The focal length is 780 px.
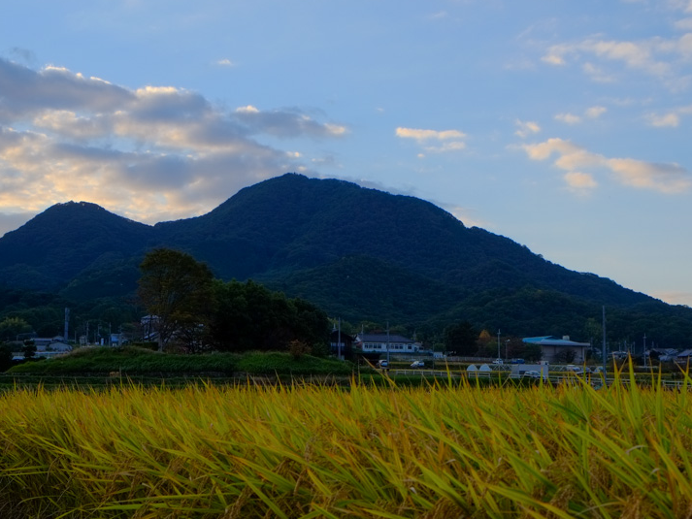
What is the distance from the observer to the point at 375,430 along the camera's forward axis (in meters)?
3.78

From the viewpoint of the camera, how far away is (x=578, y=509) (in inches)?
95.6

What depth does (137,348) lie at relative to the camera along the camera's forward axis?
44405 millimetres

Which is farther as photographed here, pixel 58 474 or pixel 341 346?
pixel 341 346

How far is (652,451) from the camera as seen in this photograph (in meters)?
2.44

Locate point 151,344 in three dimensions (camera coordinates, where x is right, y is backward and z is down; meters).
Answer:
(-13.31, -54.16, 5.87)

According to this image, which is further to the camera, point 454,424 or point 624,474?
point 454,424

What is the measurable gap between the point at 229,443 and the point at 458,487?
1.42m

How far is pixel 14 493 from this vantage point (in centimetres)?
651

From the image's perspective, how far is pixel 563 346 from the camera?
47.0 m

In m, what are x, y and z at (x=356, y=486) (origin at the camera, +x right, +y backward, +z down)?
(0.04, -3.15, 0.91)

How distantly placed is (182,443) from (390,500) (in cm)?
163

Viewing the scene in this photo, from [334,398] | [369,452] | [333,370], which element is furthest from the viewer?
[333,370]

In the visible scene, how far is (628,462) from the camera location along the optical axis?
2.27 m

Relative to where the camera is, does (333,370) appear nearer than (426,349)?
Yes

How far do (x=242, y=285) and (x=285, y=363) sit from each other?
20.7 meters

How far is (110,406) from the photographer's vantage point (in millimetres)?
6006

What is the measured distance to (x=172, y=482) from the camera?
4070mm

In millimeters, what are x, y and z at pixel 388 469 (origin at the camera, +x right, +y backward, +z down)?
(162, -2946, 791)

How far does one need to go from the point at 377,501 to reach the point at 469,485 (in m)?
0.51

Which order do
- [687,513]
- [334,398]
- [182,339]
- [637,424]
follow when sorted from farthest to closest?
1. [182,339]
2. [334,398]
3. [637,424]
4. [687,513]

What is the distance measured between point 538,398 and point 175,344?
49.7 metres

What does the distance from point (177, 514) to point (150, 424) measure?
1.02 m
